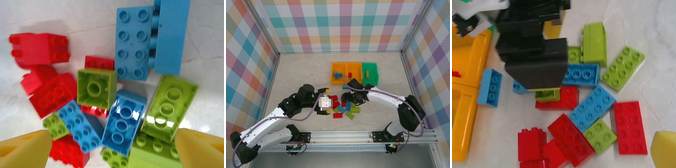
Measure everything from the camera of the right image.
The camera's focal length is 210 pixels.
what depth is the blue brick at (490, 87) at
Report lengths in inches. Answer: 14.1 inches.
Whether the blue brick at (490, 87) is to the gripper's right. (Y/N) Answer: N.
